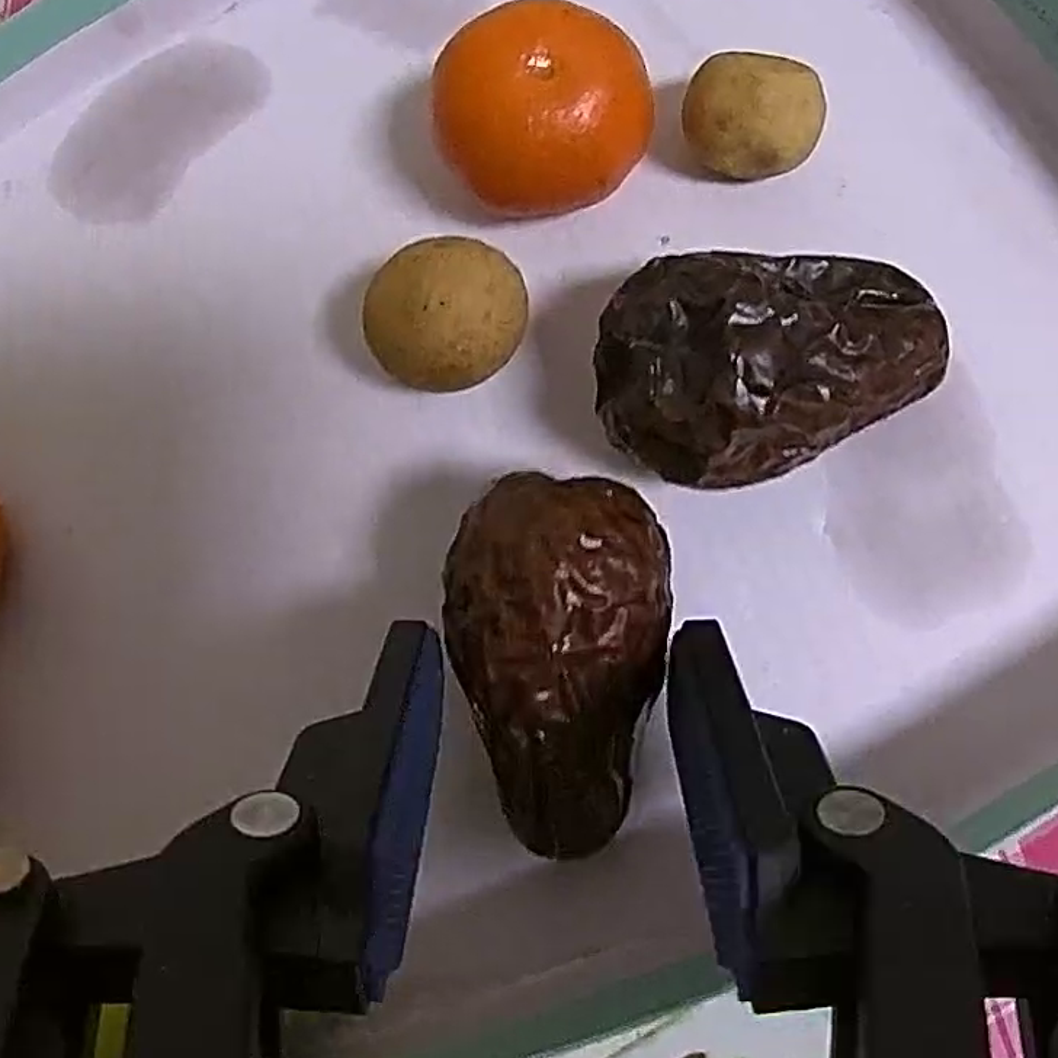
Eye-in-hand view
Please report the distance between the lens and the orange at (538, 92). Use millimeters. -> 137 mm
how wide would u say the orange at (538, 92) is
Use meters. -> 0.037 m
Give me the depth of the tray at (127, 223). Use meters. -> 0.179 m
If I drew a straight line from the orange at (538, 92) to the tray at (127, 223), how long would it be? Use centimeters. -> 10.1 cm
